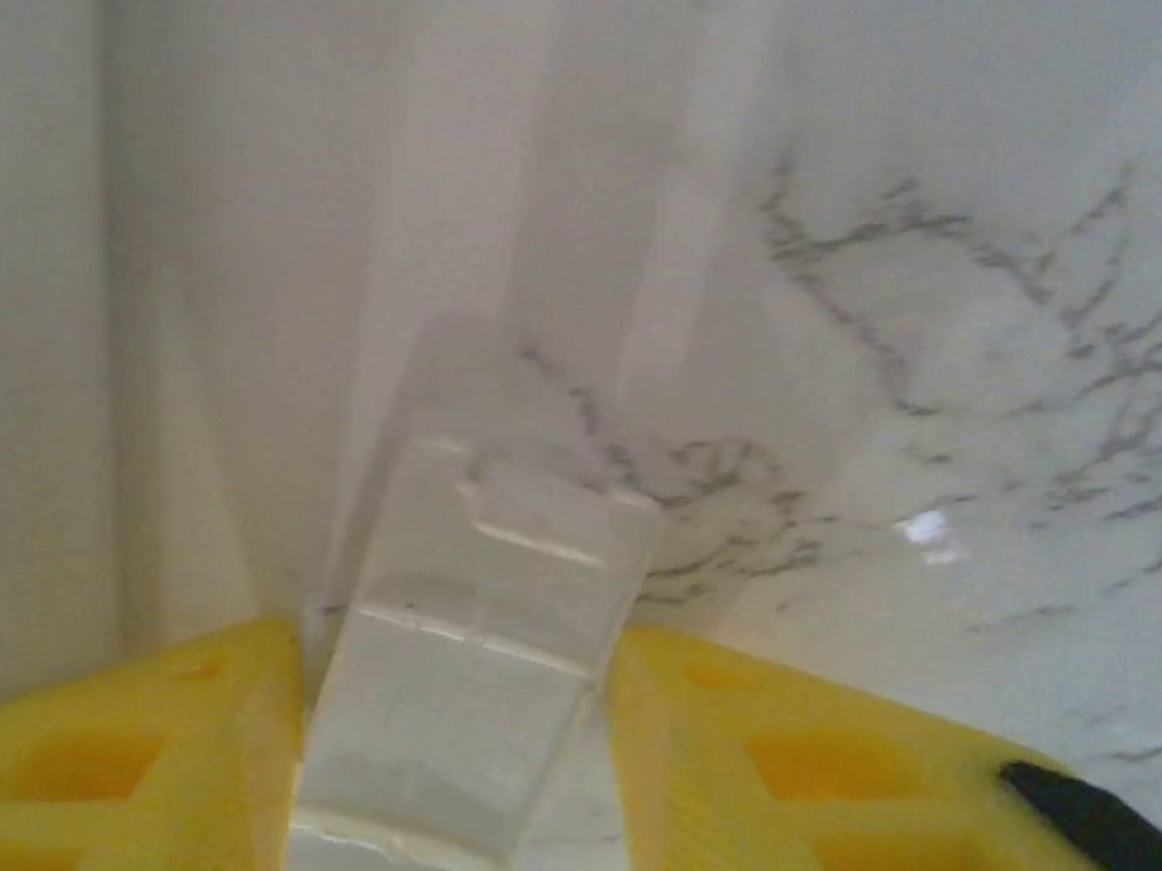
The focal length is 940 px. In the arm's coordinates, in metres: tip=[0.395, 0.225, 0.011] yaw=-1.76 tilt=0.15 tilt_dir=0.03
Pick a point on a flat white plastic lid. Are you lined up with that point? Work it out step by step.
Flat white plastic lid: pixel (476, 614)
Spot straight below the gripper: (456, 671)
Offset right in the picture ≈ 0.002 m
Offset up in the picture ≈ 0.006 m
Picture right, in the arm's axes = (cos(yaw), sin(yaw)) = (cos(-1.76), sin(-1.76)) = (-0.188, -0.982)
Picture up, in the arm's axes = (-sin(yaw), cos(yaw)) = (0.982, -0.188)
Move = offset right * picture right + offset up * picture up = 0.002 * (-0.188, -0.982) + 0.006 * (0.982, -0.188) = (0.006, -0.003) m
Goal = tip + move = (0.395, 0.225) + (0.006, -0.003) = (0.401, 0.222) m
Distance to move = sqrt(0.006^2 + (-0.003)^2) = 0.007 m
Lined up (within 0.02 m)? 0.007 < 0.02, so yes
